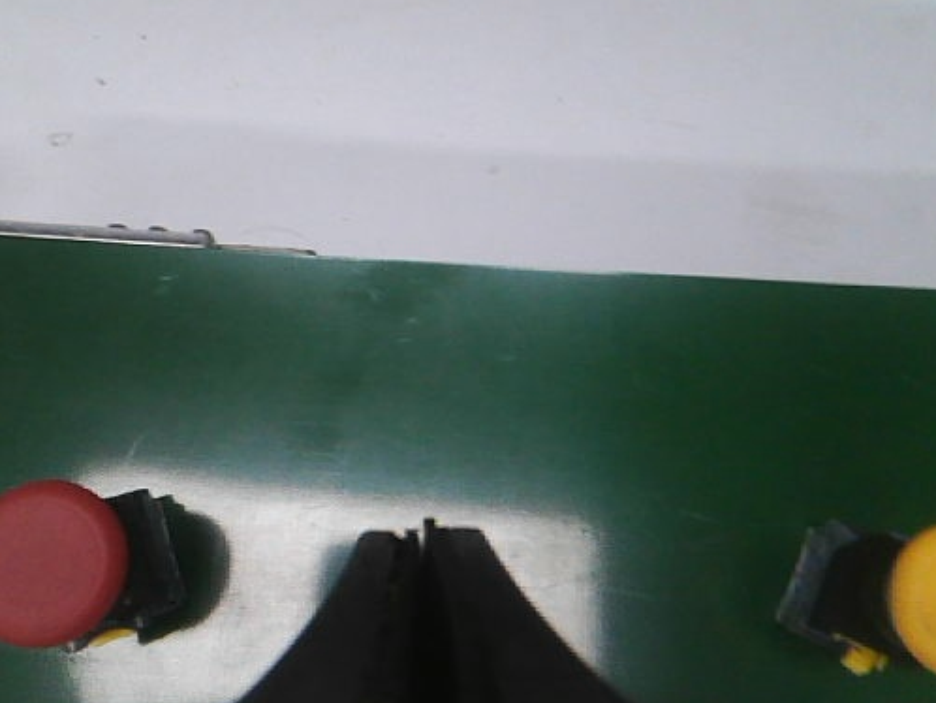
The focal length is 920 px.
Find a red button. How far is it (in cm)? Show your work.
Position in the image: (40, 566)
Endpoints: (42, 482), (42, 645)
Span in the image = 645 - 482 = 163 px
Actual span: about 4.0 cm
Distance = focal length * actual span / span in the image = 920 * 4.0 / 163 = 22.6 cm
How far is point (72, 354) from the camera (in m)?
0.29
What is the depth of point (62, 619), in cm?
23.0
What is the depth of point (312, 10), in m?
0.40
